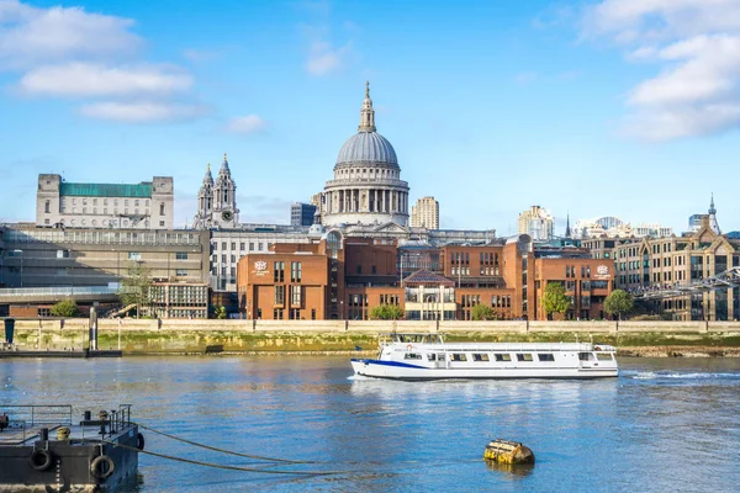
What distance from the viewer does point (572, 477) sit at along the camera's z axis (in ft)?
150

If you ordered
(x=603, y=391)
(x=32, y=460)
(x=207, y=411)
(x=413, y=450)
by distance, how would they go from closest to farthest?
(x=32, y=460), (x=413, y=450), (x=207, y=411), (x=603, y=391)

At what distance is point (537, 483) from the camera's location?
44.4m

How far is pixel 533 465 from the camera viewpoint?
157ft

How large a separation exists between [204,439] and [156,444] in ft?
8.11

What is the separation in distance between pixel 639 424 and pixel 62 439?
31724 millimetres

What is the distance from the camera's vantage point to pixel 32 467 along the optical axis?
3944 centimetres

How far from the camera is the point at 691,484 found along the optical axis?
145 ft

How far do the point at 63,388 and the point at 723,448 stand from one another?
42.9 meters

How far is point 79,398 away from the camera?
6962cm

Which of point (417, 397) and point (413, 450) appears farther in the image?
point (417, 397)

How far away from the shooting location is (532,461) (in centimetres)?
4812

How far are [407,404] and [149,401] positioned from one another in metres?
15.1

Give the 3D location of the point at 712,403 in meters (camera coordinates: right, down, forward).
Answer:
(20.22, 9.29, 69.81)

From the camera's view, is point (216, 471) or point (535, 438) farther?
point (535, 438)

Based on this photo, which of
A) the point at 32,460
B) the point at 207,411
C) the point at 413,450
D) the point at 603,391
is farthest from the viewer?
the point at 603,391

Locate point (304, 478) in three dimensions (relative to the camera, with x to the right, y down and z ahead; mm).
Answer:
(-2506, 8829, 44875)

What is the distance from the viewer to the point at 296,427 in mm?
58062

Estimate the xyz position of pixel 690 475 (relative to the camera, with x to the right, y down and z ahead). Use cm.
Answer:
(1247, 891, 4603)

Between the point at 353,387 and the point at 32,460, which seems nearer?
the point at 32,460

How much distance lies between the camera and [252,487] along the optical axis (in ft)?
142

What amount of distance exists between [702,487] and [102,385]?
4724 centimetres

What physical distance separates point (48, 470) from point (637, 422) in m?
33.0
